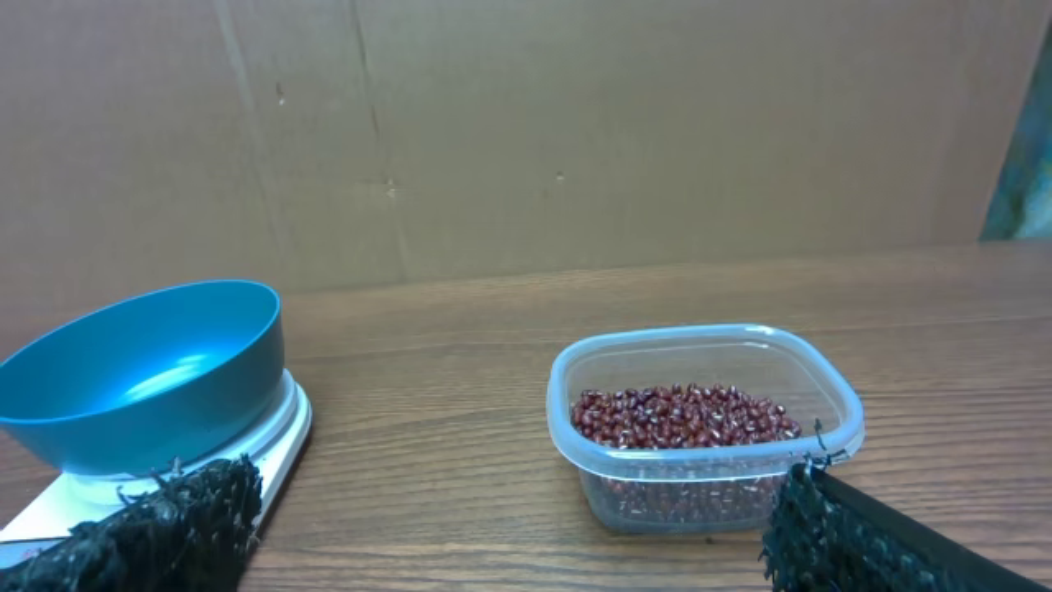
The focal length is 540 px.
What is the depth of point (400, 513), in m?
0.327
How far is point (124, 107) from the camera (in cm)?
57.4
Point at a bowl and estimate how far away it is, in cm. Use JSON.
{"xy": [687, 490], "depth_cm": 26.3}
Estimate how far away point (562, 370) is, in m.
0.320
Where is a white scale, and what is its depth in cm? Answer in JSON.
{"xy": [78, 499], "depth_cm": 33.0}
